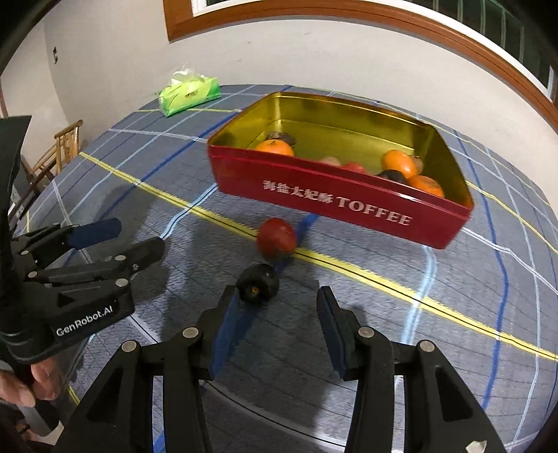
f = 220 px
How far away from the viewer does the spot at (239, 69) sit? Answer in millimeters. 559
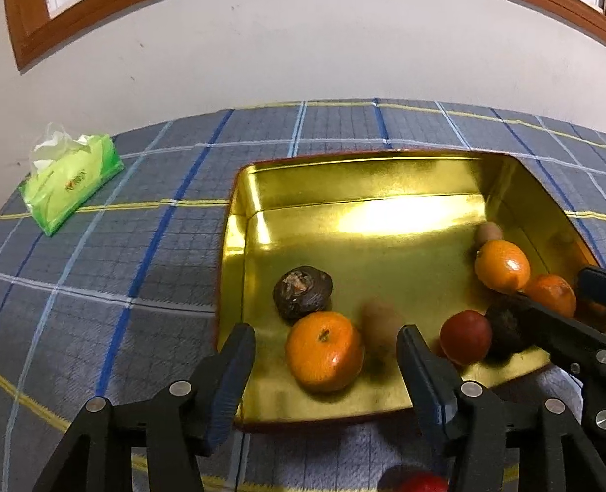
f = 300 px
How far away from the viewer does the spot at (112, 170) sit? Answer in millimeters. 319
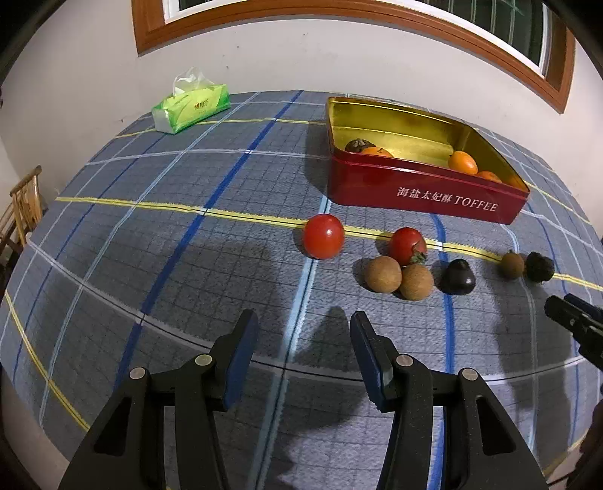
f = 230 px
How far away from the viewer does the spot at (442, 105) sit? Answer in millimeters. 497
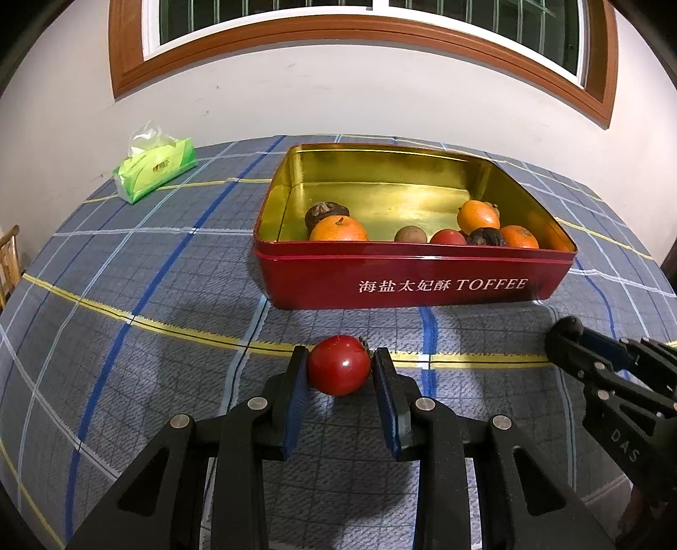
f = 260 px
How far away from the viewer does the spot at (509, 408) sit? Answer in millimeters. 113
